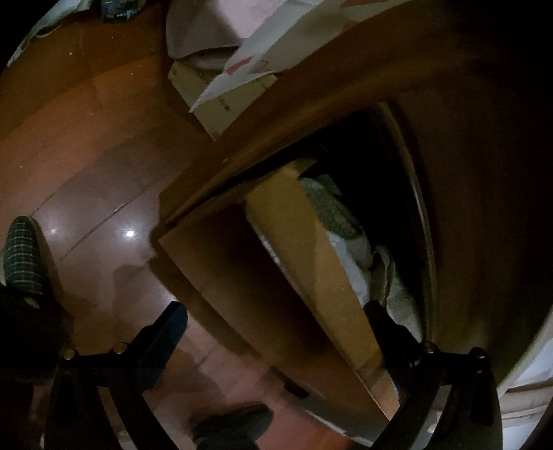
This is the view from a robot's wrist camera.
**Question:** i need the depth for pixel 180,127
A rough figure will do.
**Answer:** roughly 39 cm

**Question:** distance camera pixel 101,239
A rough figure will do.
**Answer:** roughly 29 cm

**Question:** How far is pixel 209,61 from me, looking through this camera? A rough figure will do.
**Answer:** roughly 26 cm

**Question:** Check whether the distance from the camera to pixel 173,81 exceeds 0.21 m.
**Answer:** yep

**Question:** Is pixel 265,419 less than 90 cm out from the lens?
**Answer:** yep

